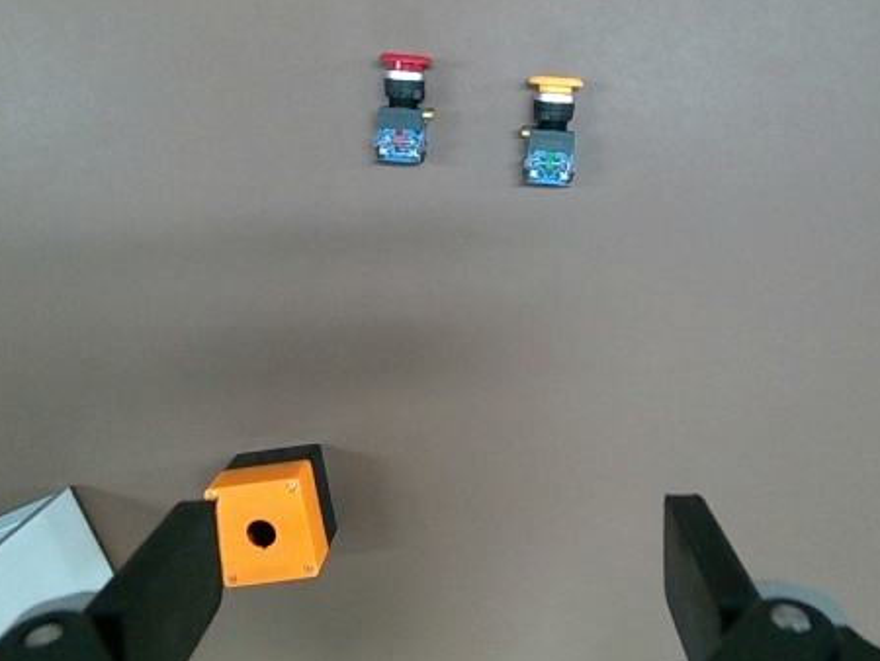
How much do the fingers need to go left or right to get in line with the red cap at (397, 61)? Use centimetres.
The side offset from the fingertips to the red cap at (397, 61) works out to 5.1 centimetres left.
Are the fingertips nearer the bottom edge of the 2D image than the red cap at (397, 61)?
Yes.
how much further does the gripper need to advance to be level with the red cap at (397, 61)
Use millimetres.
In the pointing direction, the distance still to close between the jaws and the red cap at (397, 61) is 385 millimetres.
